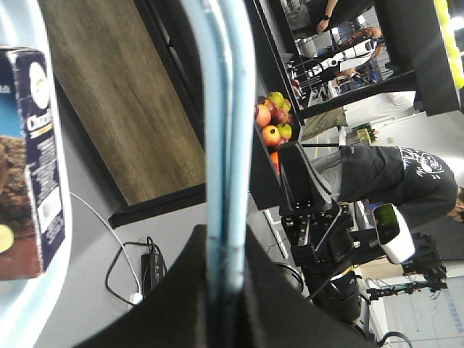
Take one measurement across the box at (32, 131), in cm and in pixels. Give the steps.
Real size ≈ 12.1 cm
Endpoints: (32, 48), (32, 277)
Apparent size = 277 − 48 = 229 px
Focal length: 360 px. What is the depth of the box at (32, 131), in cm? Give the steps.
Distance = focal length × real size ÷ apparent size = 360 × 12.1 ÷ 229 = 19.0 cm
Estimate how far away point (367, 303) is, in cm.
47.7
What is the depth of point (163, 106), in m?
1.219
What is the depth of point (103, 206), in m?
1.476
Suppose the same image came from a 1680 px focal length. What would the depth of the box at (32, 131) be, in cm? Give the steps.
Distance = focal length × real size ÷ apparent size = 1680 × 12.1 ÷ 229 = 88.8 cm
